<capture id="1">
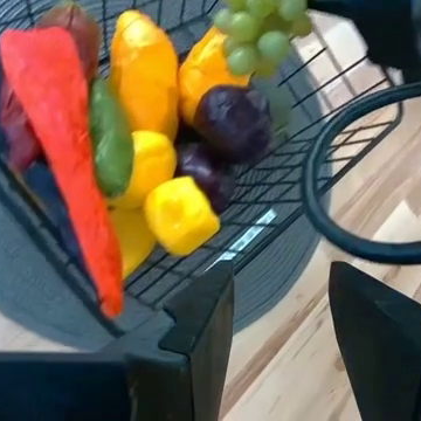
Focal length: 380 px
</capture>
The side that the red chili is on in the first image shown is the left.
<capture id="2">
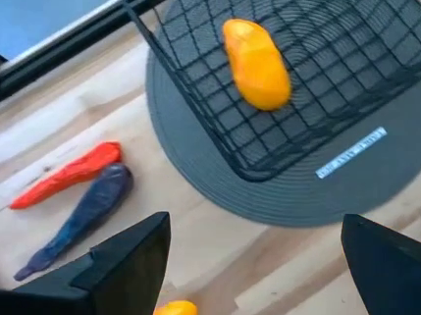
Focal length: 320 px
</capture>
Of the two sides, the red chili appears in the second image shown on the left.
